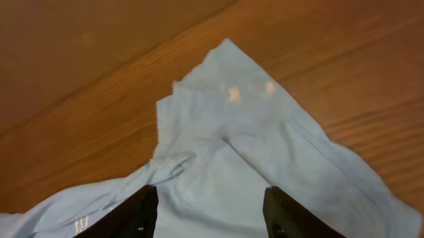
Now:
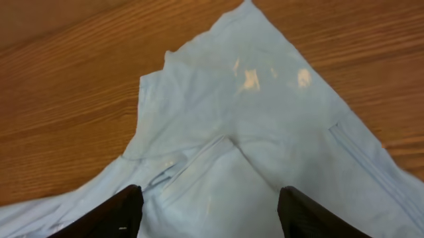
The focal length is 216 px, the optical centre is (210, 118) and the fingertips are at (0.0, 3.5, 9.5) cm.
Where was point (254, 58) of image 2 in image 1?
[234, 79]
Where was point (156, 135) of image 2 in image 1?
[173, 140]
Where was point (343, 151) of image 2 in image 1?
[297, 135]
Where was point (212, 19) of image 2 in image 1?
[203, 55]
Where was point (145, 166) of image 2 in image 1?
[167, 162]
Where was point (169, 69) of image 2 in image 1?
[177, 94]
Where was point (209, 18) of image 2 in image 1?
[201, 54]
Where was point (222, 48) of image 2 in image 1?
[212, 74]
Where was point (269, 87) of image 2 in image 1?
[247, 98]
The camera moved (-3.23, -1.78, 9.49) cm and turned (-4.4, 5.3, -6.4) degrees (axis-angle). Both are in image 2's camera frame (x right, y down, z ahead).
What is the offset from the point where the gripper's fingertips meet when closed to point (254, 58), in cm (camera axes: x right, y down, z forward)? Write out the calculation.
Same point in image 1: (234, 79)
Lens distortion: small
Without the rotation = (234, 79) rotated by (4.4, -5.3, 6.4) degrees = (219, 64)
Shift in x = 219 − 254 = -35 px
Pixels from centre = 219 − 210 = 9 px
Depth = (focal length × move right − pixels from centre × move ahead) ÷ shift = (216 × (-3.23) − 9 × 9.49) ÷ (-35) = (-697.68 − 85.41) ÷ (-35) = -783.09 ÷ (-35) = 22.4 cm
Right of the camera = (x − centre x) × depth ÷ focal length = (254 − 210) × 22.4 ÷ 216 = 4.6 cm
Down from the camera = (y − centre y) × depth ÷ focal length = (58 − 118) × 22.4 ÷ 216 = -6.2 cm
Offset = (right, down, depth) − fingertips = (4.6, -6.2, 22.4) − (0.0, 3.5, 9.5) = (4.6, -9.7, 12.9) cm
Between the fingers? no
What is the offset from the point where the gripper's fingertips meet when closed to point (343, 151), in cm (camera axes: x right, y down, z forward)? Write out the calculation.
Same point in image 1: (297, 135)
Lens distortion: small
Without the rotation = (297, 135) rotated by (4.4, -5.3, 6.4) degrees = (273, 126)
Shift in x = 273 − 343 = -70 px
Pixels from centre = 273 − 210 = 63 px
Depth = (focal length × move right − pixels from centre × move ahead) ÷ shift = (216 × (-3.23) − 63 × 9.49) ÷ (-70) = (-697.68 − 597.87) ÷ (-70) = -1295.55 ÷ (-70) = 18.5 cm
Right of the camera ≈ 11.5 cm
Down from the camera ≈ 2.9 cm
Offset = (right, down, depth) − fingertips = (11.5, 2.9, 18.5) − (0.0, 3.5, 9.5) = (11.5, -0.6, 9.0) cm
Between the fingers? no
